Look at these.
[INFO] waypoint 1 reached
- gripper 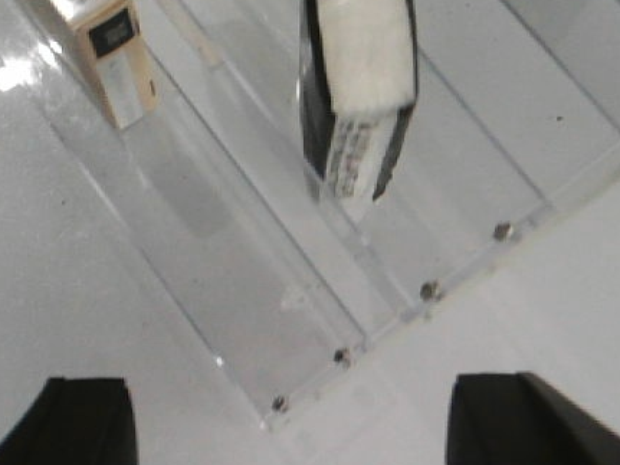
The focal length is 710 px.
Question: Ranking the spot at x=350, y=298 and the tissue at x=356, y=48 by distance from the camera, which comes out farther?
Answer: the spot at x=350, y=298

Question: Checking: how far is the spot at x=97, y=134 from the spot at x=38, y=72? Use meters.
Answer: 0.041 m

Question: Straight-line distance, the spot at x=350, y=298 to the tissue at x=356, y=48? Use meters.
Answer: 0.157 m

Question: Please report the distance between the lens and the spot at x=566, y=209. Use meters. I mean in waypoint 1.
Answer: 0.333 m

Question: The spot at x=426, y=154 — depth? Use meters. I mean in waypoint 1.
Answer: 0.334 m

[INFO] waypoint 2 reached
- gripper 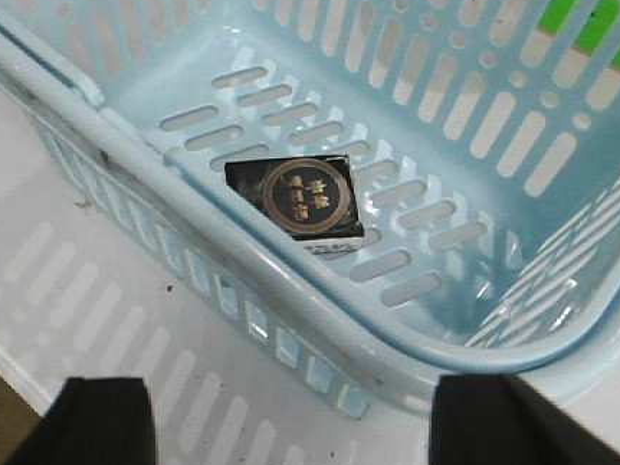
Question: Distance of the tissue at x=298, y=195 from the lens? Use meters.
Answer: 0.393 m

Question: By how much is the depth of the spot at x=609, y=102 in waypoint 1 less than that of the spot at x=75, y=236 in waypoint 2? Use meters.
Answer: 0.060 m

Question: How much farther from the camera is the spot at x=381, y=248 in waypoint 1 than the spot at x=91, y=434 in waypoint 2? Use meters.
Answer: 0.226 m

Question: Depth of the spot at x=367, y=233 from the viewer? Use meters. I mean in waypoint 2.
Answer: 0.417 m

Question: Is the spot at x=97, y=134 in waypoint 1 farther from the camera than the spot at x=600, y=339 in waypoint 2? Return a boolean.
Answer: true

